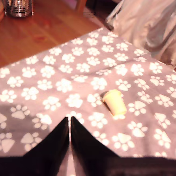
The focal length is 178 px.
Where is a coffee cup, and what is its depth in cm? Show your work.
Position in the image: (115, 101)
Edges: (108, 90), (117, 116)
Size in the image = √((117 − 108)² + (116 − 90)²) = 28 px
Real size ≈ 4.9 cm
Depth = focal length × real size ÷ size in the image = 178 × 4.9 ÷ 28 = 31.2 cm
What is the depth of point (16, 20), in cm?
55.7
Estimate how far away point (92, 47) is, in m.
0.479
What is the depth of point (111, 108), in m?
0.326
